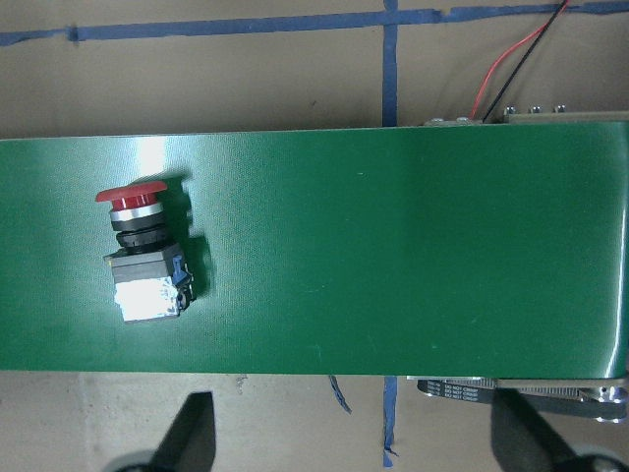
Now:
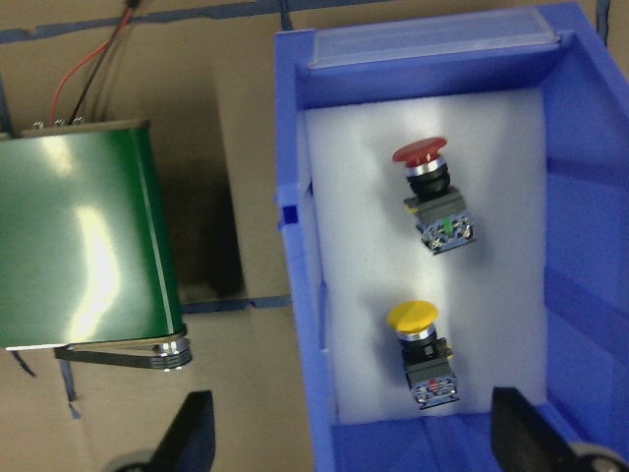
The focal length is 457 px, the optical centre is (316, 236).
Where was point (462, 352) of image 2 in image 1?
out of view
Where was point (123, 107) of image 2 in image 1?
[534, 105]
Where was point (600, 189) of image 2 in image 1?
out of view
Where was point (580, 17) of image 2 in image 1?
out of view
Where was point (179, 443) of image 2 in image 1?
on the gripper
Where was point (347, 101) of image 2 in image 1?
out of view
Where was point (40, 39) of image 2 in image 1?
[453, 22]
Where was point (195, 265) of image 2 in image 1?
hidden
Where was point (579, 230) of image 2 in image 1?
out of view
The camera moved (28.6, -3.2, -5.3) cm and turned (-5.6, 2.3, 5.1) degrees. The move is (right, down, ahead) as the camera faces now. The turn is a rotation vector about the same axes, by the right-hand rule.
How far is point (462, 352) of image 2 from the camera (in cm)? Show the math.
Match in image 1: out of view, so can't triangulate
Depth by eye ~ 37.5 cm
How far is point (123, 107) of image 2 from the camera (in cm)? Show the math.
Match in image 1: (534, 105)
Lens distortion: small
Without the rotation = (534, 105) rotated by (5.6, -2.3, -5.1) degrees = (505, 39)
Shift in x = 505 - 123 = 382 px
Pixels from centre = 505 - 316 = 189 px
Depth = (focal length * move right - pixels from centre * move ahead) / shift = (457 * 28.6 - 189 * (-5.3)) / 382 = (13070.2 - (-1001.7)) / 382 = 14071.9 / 382 = 36.8 cm
